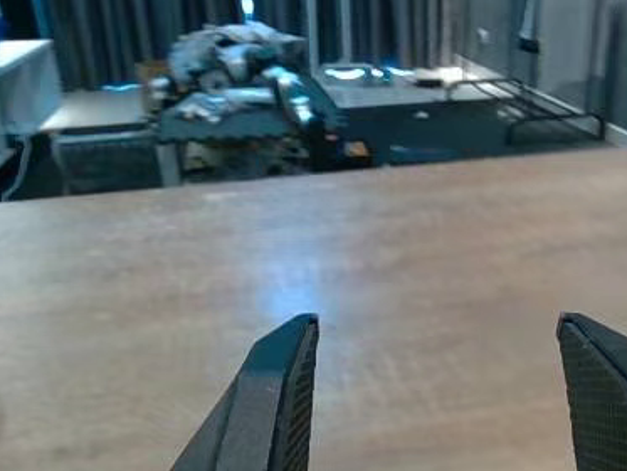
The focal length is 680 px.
How far into the scene is point (130, 377), counting from the camera?
(A) 74.1 centimeters
(B) 19.2 centimeters
(C) 37.7 centimeters
Answer: (C) 37.7 centimeters
How far into the scene is point (125, 207), counting from the camera?
(A) 30.3 centimeters
(B) 63.1 centimeters
Answer: (B) 63.1 centimeters
How far into the scene is point (217, 254), counting from the camera?
(A) 78.8 centimeters
(B) 52.4 centimeters
Answer: (B) 52.4 centimeters
How far into the scene is point (417, 345), counting from the camera?
(A) 38.6 centimeters
(B) 20.6 centimeters
Answer: (A) 38.6 centimeters
